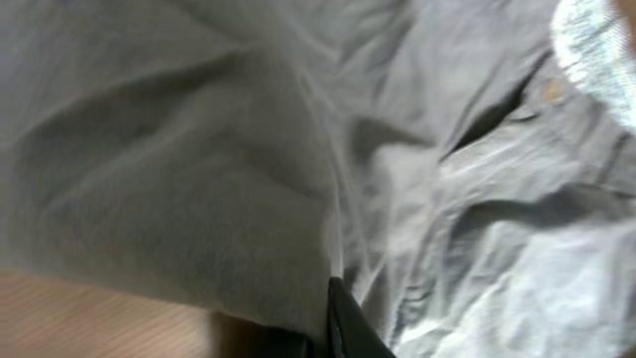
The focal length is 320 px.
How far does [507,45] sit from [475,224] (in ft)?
0.41

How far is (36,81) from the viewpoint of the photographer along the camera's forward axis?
0.16 metres

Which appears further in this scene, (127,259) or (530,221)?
(530,221)

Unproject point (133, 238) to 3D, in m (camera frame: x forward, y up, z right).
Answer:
(0.174, -0.032, -0.102)

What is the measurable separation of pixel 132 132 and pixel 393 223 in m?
0.17

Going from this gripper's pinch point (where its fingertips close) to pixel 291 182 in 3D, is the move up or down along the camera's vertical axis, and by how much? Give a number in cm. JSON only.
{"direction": "up", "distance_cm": 3.2}

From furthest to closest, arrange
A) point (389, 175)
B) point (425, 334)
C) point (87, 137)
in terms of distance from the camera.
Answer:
point (425, 334) → point (389, 175) → point (87, 137)

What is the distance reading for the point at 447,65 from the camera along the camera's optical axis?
0.21 metres

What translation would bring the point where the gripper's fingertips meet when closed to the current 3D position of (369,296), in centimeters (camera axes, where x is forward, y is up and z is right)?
(13.1, -4.8, 3.5)

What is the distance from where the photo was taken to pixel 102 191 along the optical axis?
0.571 ft

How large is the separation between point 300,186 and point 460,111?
0.391ft

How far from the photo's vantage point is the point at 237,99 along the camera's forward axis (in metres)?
0.18

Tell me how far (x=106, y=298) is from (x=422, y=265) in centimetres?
20.7

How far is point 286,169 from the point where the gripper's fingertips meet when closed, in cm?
10.7

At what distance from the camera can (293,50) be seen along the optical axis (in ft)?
0.62

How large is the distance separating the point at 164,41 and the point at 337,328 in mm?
175

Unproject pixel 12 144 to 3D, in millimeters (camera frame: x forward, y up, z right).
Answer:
(166, 18, -161)

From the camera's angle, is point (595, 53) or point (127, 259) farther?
point (595, 53)

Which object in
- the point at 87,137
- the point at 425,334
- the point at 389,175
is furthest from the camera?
the point at 425,334

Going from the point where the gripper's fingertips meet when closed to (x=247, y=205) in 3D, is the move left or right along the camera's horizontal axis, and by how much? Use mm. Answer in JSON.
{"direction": "left", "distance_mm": 39}

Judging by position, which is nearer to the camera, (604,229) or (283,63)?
(283,63)

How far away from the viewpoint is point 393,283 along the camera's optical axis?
231mm

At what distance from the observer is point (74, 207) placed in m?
0.17

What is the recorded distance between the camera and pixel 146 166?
6.98 inches

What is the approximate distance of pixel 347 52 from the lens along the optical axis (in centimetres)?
19.6

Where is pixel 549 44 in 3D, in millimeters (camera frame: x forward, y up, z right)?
(220, 93, 157)

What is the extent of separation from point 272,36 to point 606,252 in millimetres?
307
